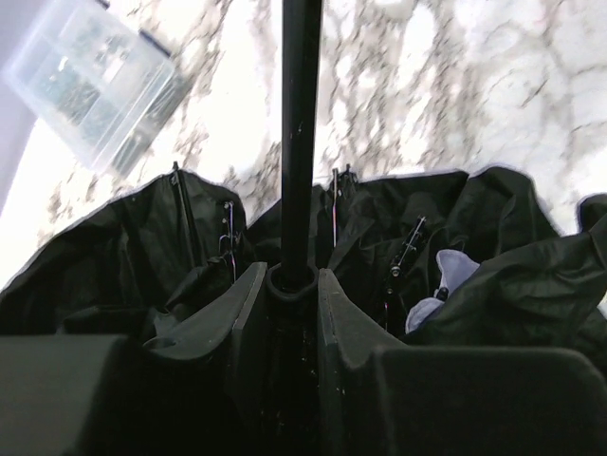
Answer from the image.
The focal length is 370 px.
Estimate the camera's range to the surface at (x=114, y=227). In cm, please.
Depth: 22.7cm.

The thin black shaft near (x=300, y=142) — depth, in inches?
Depth: 3.8in.

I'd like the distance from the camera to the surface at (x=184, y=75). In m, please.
It's 0.386m away.

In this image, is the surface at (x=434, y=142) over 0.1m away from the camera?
Yes

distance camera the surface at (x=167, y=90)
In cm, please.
Estimated at 36.2cm.

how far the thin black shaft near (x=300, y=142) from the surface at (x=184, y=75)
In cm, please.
Straight line: 34.6cm.

